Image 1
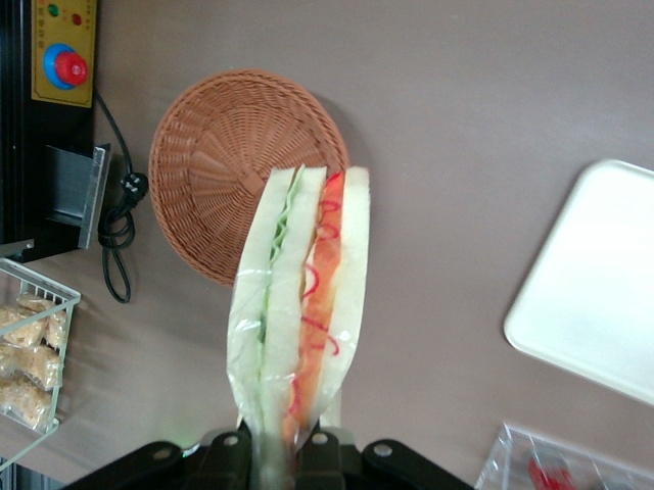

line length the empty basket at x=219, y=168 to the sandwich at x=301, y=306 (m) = 0.472
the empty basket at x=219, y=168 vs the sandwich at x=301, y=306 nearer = sandwich
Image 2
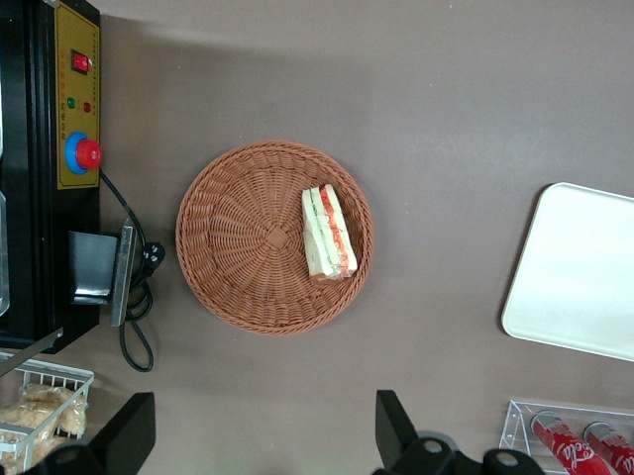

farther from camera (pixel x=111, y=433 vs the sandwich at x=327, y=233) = sandwich at x=327, y=233
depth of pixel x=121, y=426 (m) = 0.114
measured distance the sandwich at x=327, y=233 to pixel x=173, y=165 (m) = 0.271
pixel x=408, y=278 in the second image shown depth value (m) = 0.633
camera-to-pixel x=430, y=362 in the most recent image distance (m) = 0.659
